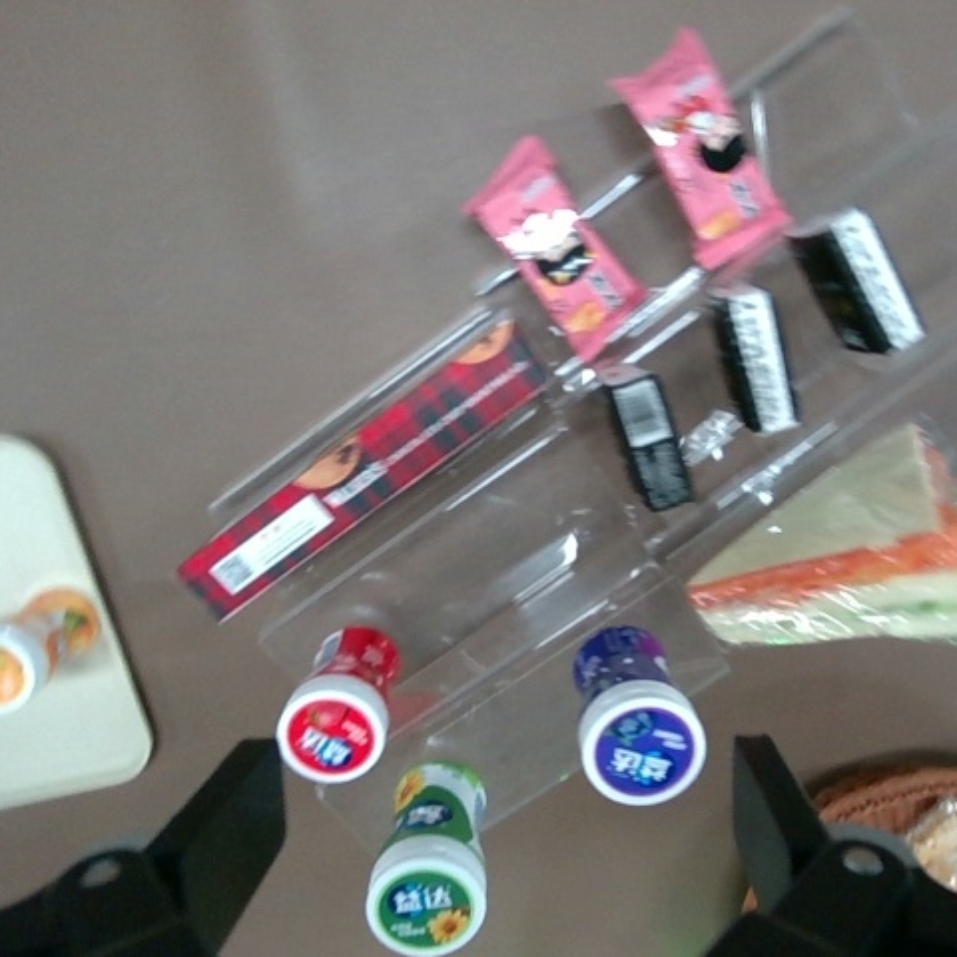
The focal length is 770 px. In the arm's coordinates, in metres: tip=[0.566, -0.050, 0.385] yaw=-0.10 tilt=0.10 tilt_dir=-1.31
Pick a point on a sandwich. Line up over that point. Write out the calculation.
Sandwich: pixel (864, 563)
Going straight down, the gripper lands at: (530, 437)
Gap right in the image ≈ 0.145 m
Gap up in the image ≈ -0.026 m
Image right, in the arm's axes = (cos(yaw), sin(yaw)) = (cos(-0.10), sin(-0.10)) = (0.995, -0.100)
Image up, in the arm's axes = (-sin(yaw), cos(yaw)) = (0.100, 0.995)
Move = gap right × image right + gap up × image up = 0.145 × (0.995, -0.100) + (-0.026) × (0.100, 0.995) = (0.142, -0.040) m
New position = tip + move = (0.566, -0.050) + (0.142, -0.040) = (0.708, -0.090) m
Distance to move = √(0.142² + (-0.040)²) = 0.148 m
Lined up to begin with (within 0.02 m)? 0.148 ≥ 0.02, so no
